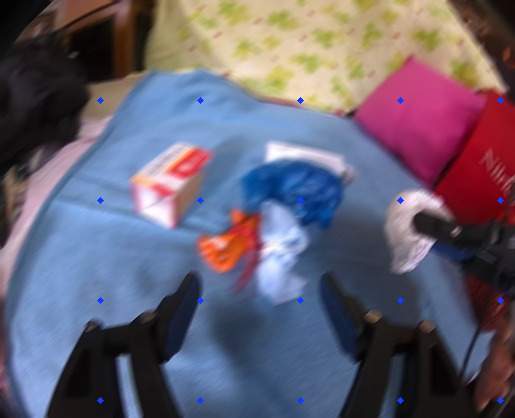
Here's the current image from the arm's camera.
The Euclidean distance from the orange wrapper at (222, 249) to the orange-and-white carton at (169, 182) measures 8 centimeters.
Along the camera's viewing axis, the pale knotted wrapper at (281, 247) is 16 centimeters out.
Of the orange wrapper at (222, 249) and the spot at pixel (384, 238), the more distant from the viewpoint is the spot at pixel (384, 238).
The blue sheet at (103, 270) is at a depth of 14 centimeters.
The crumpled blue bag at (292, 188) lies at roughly 18 centimeters from the camera.
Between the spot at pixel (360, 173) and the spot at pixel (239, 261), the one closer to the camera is the spot at pixel (239, 261).
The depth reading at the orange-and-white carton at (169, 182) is 17 centimeters.
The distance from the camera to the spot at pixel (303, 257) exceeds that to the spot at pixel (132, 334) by 13 centimeters.
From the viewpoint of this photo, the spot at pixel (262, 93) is 58 centimeters away.
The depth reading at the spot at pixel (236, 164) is 28 centimeters.
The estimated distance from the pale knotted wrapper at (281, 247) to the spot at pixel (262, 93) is 58 centimeters.
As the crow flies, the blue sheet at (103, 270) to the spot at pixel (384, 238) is 31 centimeters.
